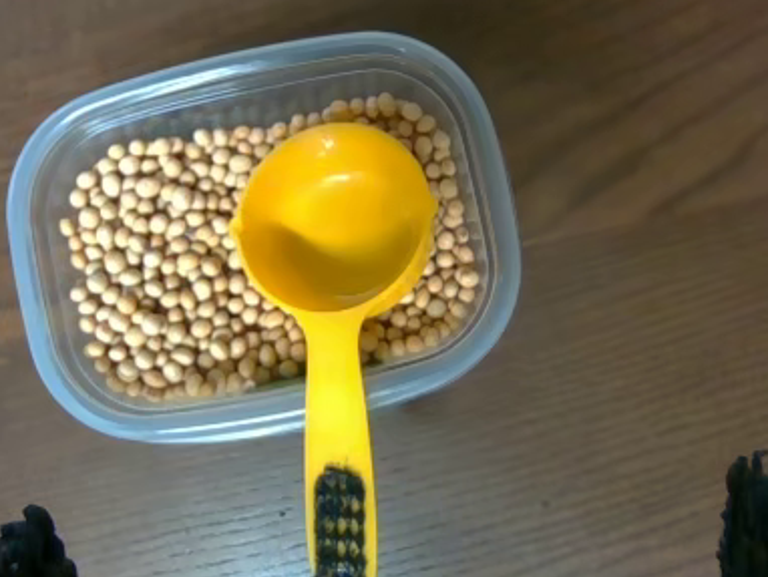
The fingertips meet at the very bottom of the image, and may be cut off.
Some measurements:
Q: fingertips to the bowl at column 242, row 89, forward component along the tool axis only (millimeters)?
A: Something like 157 mm.
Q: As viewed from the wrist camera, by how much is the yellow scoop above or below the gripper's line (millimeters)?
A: Around 8 mm up, I think.
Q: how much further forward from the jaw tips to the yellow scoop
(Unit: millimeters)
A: Around 144 mm forward.
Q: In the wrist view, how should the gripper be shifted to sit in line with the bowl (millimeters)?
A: I'd say 44 mm left and 51 mm up.
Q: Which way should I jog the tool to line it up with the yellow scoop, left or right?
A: Easy: left.
